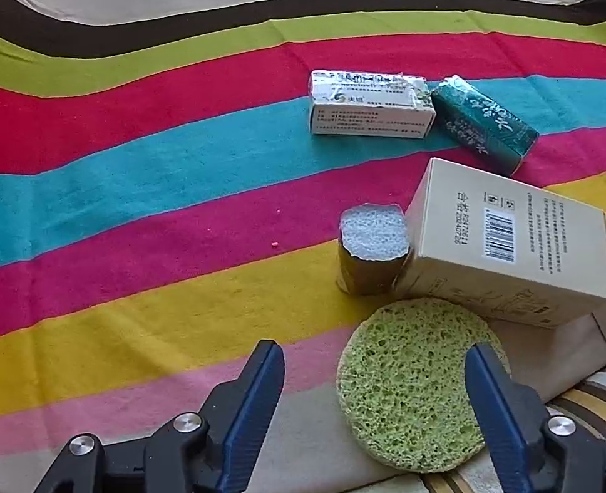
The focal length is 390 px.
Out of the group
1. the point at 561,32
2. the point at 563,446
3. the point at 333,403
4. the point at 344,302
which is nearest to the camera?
the point at 563,446

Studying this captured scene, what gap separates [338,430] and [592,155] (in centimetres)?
26.3

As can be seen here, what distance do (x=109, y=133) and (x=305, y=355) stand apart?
19.4 cm

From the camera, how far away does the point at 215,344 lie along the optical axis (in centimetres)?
17.4

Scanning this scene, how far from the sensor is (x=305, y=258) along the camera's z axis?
193 mm

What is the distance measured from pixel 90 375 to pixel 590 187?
1.083 feet

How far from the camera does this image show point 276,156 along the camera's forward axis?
0.724ft

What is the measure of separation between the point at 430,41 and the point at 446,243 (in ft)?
0.752

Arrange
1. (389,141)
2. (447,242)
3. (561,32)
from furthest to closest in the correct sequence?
(561,32), (389,141), (447,242)

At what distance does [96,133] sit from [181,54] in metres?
0.093

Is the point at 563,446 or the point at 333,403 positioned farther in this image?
the point at 333,403

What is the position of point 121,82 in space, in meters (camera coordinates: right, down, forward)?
(-0.144, -0.123, 0.255)

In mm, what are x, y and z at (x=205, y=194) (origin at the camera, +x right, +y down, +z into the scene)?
(-55, -28, 210)

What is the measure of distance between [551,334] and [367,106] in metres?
0.162

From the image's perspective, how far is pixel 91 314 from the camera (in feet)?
0.590

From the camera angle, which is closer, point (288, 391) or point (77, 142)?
point (288, 391)

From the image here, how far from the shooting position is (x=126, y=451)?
0.240 feet

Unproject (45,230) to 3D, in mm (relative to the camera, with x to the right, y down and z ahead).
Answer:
(-162, -9, 201)

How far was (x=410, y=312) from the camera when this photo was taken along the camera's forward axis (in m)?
0.164

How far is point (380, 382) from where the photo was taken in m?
0.150

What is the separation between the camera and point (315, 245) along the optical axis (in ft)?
0.643

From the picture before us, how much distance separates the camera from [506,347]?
170 mm

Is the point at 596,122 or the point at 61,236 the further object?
the point at 596,122
